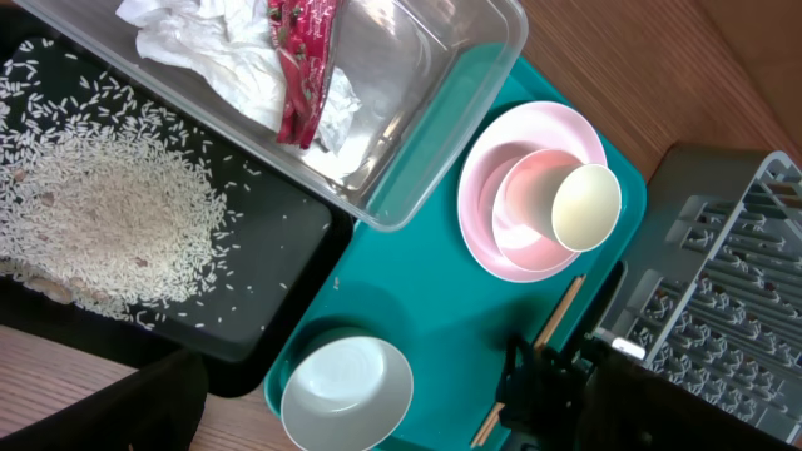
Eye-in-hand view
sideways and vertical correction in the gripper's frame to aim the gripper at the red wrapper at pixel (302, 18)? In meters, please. It's 0.069 meters left and 0.079 meters up in the gripper's frame.
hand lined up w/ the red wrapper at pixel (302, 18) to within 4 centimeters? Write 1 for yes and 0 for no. 0
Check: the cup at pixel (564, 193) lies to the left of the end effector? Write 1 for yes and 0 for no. 0
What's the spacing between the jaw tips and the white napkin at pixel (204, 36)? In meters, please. It's 0.278 meters.
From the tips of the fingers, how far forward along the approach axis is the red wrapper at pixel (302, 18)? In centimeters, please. Approx. 24.6 centimeters.
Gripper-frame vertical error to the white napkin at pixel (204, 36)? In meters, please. Move 0.067 meters up.
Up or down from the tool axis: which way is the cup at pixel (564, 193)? To aim directly at the cup at pixel (564, 193), the end effector must shift, in its own frame, down.
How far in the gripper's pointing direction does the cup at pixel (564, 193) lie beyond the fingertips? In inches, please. Estimated 9.8 inches.
